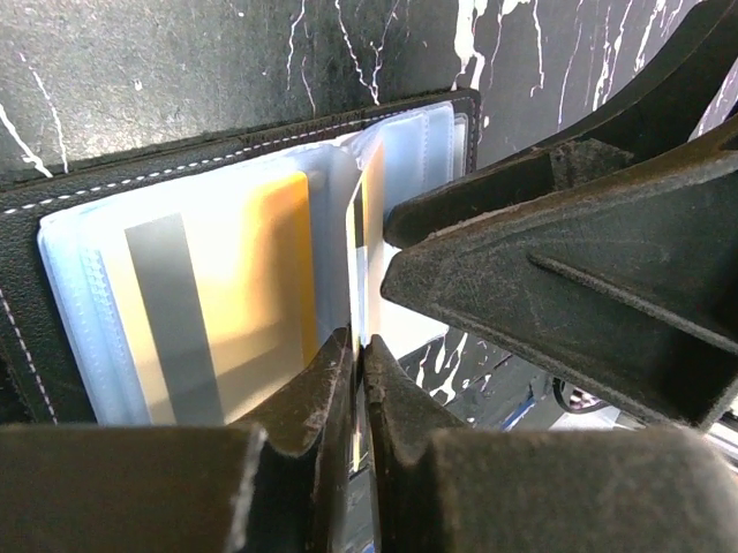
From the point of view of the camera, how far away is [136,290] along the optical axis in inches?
4.06

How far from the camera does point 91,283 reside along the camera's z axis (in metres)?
0.10

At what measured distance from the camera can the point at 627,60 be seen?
0.28m

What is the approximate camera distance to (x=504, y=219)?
4.44 inches

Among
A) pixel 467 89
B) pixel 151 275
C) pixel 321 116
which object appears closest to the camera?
pixel 151 275

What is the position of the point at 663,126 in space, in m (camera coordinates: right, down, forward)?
(0.089, -0.045, 0.150)

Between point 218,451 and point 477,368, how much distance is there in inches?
10.21

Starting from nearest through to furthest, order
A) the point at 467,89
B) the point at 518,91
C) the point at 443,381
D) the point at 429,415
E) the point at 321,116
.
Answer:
the point at 429,415 → the point at 321,116 → the point at 467,89 → the point at 518,91 → the point at 443,381

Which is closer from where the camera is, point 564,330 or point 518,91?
point 564,330

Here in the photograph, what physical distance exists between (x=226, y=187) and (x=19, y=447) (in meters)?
0.09

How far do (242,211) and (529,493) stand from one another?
0.325 ft

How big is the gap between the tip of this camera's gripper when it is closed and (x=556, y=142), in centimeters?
8.8

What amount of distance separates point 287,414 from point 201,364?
1.89 inches

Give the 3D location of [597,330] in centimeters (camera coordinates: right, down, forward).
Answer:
(5.5, 1.3, 12.0)

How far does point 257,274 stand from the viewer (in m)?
0.13

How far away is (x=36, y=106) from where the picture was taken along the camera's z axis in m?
0.09

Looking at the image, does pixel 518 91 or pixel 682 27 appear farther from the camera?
pixel 518 91

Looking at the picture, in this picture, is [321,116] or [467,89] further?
[467,89]

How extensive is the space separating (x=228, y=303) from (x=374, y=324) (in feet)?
0.19

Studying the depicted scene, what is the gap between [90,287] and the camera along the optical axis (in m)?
0.10

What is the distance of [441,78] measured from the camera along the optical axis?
0.17 meters

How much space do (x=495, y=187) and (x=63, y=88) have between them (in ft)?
0.38

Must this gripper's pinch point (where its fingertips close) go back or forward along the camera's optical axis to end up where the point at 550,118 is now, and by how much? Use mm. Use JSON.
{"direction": "forward", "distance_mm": 86}

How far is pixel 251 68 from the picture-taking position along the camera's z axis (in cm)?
11.6

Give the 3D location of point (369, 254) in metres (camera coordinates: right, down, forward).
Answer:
(0.000, -0.007, 0.153)

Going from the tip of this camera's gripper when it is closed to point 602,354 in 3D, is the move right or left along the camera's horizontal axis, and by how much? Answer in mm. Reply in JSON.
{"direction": "right", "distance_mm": 61}

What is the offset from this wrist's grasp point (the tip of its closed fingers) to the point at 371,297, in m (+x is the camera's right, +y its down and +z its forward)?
(0.005, -0.012, 0.009)
